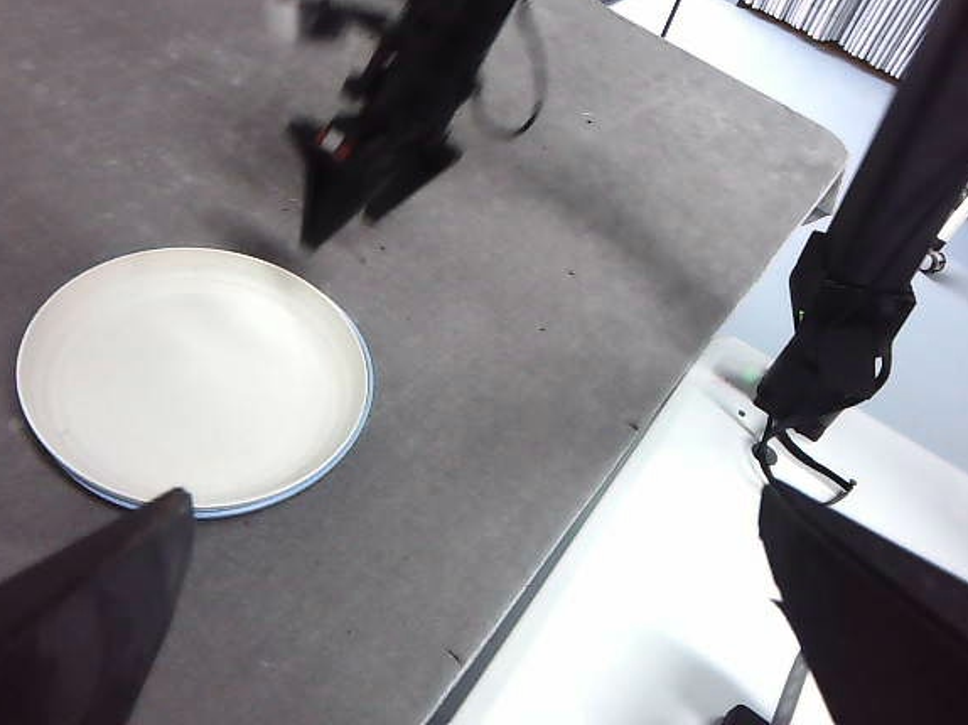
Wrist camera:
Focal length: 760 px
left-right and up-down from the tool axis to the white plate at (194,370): Left: 7.5 inches / down: 5.4 inches.
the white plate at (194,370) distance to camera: 20.0 inches.
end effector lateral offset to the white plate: Left: 7.5 inches.
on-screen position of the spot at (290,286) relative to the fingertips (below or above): Above.
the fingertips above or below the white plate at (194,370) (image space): Below.
